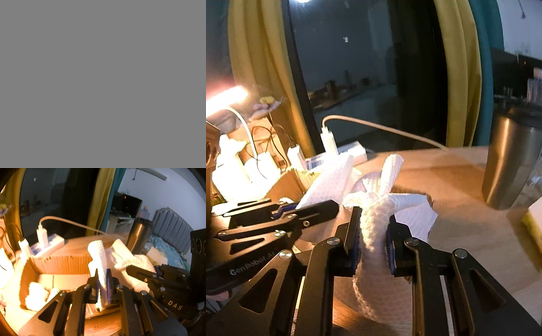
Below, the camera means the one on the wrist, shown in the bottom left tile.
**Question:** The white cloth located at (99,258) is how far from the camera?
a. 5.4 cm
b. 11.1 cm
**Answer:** b. 11.1 cm

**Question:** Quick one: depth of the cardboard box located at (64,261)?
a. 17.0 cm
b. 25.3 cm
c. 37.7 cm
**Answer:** a. 17.0 cm

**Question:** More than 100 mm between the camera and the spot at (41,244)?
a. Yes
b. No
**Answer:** a. Yes

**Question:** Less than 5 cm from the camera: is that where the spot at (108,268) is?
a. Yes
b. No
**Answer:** b. No

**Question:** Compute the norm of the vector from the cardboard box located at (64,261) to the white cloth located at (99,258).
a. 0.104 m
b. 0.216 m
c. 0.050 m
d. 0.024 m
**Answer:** a. 0.104 m

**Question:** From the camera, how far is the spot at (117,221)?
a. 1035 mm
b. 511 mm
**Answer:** a. 1035 mm

